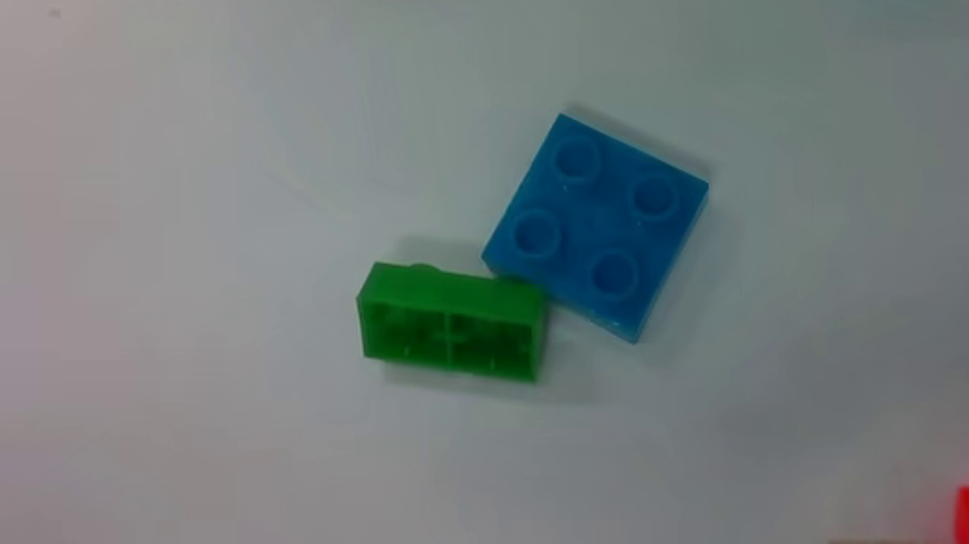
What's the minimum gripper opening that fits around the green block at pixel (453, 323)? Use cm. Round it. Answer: 2
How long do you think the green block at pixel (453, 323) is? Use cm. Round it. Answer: 3
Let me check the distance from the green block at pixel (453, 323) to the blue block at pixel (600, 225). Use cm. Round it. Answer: 3
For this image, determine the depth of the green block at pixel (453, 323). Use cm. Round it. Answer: 19
